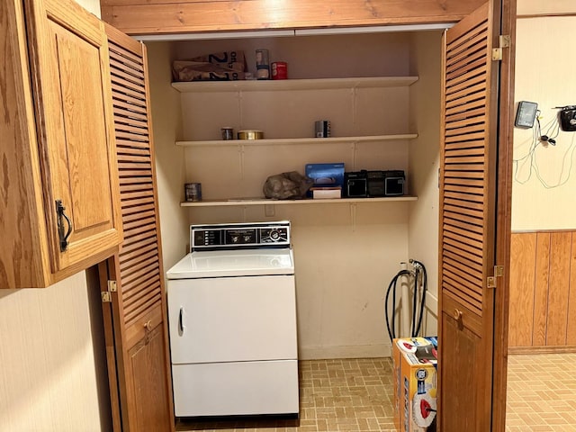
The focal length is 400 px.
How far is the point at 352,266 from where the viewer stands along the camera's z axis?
11.0 feet

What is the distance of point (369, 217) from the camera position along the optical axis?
3.30m

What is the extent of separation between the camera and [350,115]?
3.22 m

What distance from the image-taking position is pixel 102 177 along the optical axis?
4.22 ft

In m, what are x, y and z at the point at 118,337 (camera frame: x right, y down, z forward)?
(-0.69, 0.49, 1.65)

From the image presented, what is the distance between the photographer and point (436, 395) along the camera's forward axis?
2.06 metres

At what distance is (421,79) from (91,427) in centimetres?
280

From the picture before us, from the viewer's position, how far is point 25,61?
93 cm

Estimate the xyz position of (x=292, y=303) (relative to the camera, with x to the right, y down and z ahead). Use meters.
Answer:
(0.02, 0.53, 2.42)

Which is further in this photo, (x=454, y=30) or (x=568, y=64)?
(x=568, y=64)

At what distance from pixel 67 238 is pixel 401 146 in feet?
8.88

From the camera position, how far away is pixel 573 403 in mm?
2576

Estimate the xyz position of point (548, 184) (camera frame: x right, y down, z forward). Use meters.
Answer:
(2.02, -0.25, 3.13)

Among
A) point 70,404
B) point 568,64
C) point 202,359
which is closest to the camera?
point 70,404

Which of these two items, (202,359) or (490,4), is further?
(202,359)

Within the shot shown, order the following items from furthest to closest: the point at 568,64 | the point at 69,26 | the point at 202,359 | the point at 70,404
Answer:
the point at 568,64 → the point at 202,359 → the point at 70,404 → the point at 69,26

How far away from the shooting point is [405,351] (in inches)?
89.9

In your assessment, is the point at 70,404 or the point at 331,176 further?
the point at 331,176

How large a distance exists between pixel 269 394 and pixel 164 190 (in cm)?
147

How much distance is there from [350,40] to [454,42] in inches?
61.3

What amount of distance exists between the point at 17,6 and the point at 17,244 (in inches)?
21.5

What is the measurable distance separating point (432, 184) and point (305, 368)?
5.78ft

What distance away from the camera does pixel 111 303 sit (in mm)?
1634
